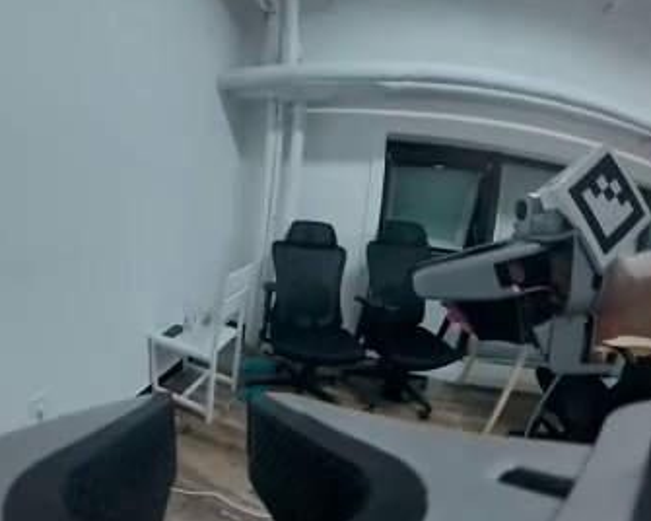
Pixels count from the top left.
Q: Pick the nearer of the white chair seen at (205,356) and the spot at (220,133).
A: white chair seen at (205,356)
Q: Pick the nearer of the spot at (300,277) and the spot at (121,224).
A: spot at (121,224)
Q: Pick the nearer of the spot at (306,251) and the spot at (156,337).
A: spot at (156,337)
Q: depth of the spot at (383,86)
Measure in centimeters.
A: 186
Q: I need the actual distance from the spot at (383,86) to the white chair seen at (205,356), not the on-screen one. Measure in centimeters.
A: 199
Q: What is the depth value of the spot at (317,6) (centimeters)?
A: 196
Q: Please give distance of the spot at (306,251) from the spot at (156,337). Measure in centimeters.
A: 119
Q: The spot at (220,133) from the spot at (317,6), distance (centimeters)?
A: 133
